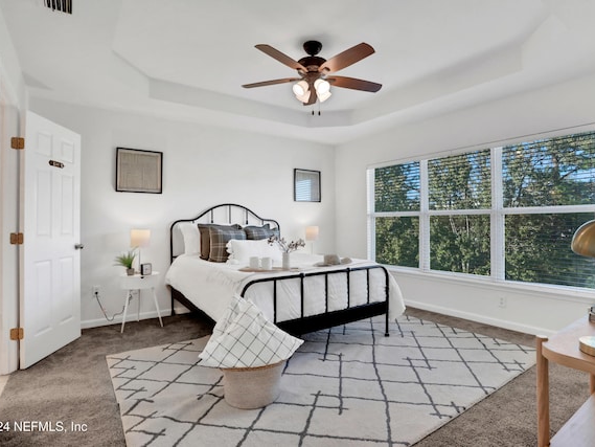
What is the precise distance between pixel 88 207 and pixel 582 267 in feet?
16.6

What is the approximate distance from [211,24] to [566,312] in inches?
159

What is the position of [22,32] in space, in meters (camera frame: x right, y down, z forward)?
(-1.93, -1.34, 2.54)

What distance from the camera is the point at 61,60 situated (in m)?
2.98

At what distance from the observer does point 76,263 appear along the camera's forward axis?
3547mm

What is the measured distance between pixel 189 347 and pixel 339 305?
1.43 m

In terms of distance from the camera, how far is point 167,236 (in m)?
4.48

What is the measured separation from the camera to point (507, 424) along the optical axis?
6.48ft

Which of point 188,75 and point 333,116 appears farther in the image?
point 333,116

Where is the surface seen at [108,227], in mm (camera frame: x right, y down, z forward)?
(-2153, 47, 4108)

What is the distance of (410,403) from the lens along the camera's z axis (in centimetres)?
221

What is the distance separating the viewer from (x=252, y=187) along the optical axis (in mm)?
5167

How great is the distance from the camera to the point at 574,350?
4.71ft

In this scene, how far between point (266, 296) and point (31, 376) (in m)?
1.85

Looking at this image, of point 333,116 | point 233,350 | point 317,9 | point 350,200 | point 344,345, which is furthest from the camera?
point 350,200

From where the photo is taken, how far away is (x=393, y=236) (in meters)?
5.11

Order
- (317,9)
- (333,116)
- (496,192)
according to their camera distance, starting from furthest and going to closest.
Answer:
(333,116) → (496,192) → (317,9)

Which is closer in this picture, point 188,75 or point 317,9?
point 317,9

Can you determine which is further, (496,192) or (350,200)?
(350,200)

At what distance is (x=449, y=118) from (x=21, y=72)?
441 cm

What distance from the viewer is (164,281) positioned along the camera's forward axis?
4430 mm

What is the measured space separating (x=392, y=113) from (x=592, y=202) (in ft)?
7.29

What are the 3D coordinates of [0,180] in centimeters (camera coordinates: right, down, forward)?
(-233, -34, 286)
